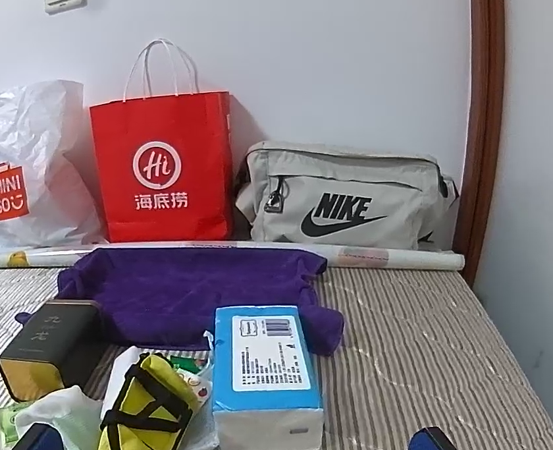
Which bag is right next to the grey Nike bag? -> The red paper bag is next to the grey Nike bag.
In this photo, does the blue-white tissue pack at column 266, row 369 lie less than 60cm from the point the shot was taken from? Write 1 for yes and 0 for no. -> 1
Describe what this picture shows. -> Several bags stand against a pale wall behind a striped surface that holds a purple cloth, a blue and white pack, a dark box and a few other small items.
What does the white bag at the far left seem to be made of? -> It seems to be made of thin plastic.
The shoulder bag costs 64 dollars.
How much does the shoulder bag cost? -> 64 dollars
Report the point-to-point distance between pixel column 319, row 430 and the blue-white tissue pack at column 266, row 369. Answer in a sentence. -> As the crow flies, pixel column 319, row 430 to the blue-white tissue pack at column 266, row 369 is 6.9cm.
